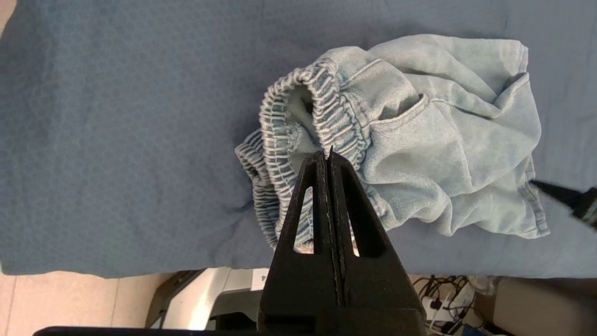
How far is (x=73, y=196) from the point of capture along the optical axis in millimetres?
244

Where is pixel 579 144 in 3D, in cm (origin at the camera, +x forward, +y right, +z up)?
(57.2, 54.4, 5.1)

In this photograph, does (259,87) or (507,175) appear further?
(507,175)

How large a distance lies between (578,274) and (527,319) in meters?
0.486

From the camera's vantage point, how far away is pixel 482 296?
45.38 inches

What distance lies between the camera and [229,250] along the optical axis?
1.025ft

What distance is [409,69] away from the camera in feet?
1.141

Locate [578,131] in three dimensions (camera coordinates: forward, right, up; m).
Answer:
(0.568, 0.537, 0.075)

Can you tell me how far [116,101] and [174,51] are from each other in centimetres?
6.5

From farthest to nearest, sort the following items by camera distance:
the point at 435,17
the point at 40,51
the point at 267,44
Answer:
the point at 435,17 > the point at 267,44 > the point at 40,51

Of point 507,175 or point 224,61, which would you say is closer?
point 224,61

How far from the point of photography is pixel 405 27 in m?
0.376

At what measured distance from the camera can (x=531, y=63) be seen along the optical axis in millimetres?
496

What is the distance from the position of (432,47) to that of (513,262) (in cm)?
43.4

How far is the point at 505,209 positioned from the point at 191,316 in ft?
2.013

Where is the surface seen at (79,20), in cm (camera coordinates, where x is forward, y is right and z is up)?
(23.4, -16.9, 11.8)

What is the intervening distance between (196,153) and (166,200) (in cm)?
5.0

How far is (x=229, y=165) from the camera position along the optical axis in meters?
0.291

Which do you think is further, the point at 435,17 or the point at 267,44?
the point at 435,17

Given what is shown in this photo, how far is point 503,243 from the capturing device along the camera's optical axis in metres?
0.512

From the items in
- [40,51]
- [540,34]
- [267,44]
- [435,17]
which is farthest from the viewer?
[540,34]

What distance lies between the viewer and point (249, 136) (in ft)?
0.938

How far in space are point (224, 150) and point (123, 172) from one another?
8.6 centimetres
